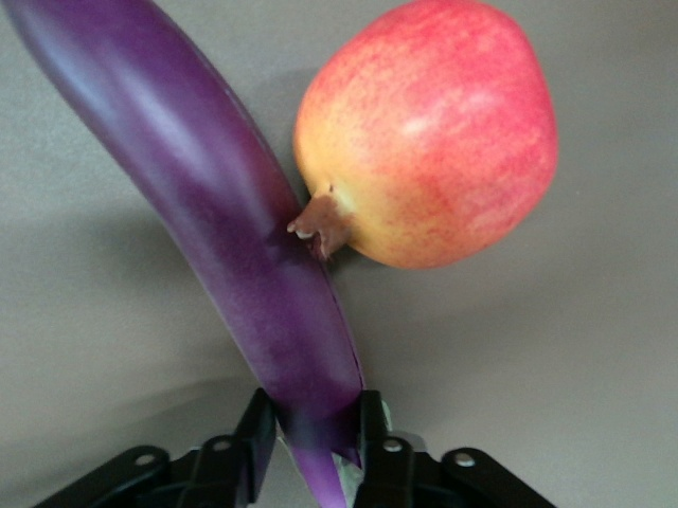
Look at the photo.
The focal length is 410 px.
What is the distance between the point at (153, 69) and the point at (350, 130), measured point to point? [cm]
5.4
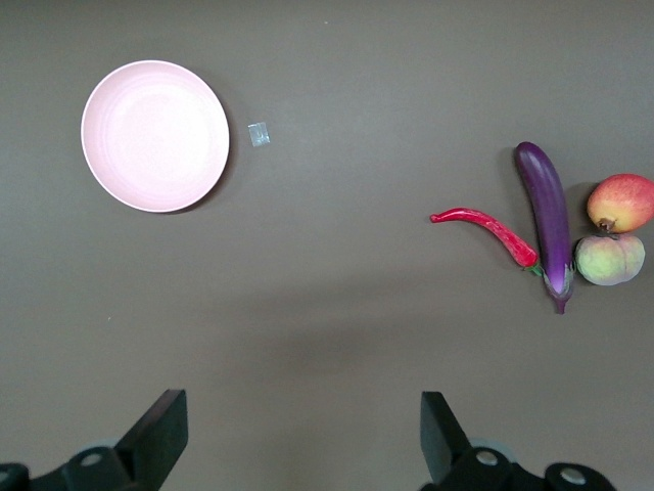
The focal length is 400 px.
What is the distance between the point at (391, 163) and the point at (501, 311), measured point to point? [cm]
27.1
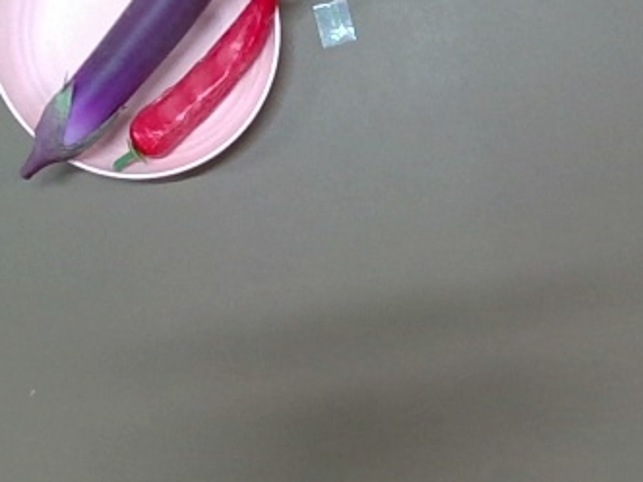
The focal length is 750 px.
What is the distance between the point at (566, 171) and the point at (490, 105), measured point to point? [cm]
7.2
